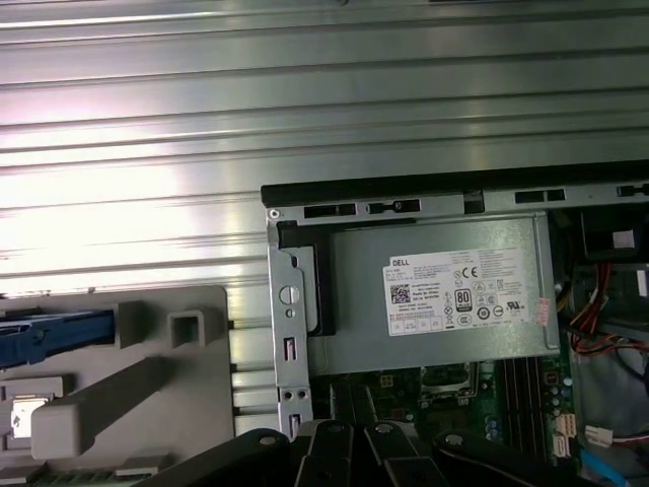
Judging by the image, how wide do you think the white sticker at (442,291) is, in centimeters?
Measured across, the white sticker at (442,291) comes to 4.2 centimeters.
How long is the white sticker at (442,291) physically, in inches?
The overall length of the white sticker at (442,291) works out to 3.0 inches.
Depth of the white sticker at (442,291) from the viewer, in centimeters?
The white sticker at (442,291) has a depth from the camera of 21.7 centimeters.
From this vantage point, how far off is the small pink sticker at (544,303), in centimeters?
Measured from the camera, the small pink sticker at (544,303) is 21.8 centimeters away.
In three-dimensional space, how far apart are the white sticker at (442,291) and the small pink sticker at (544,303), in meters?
distance from the white sticker at (442,291) to the small pink sticker at (544,303) is roughly 0.057 meters
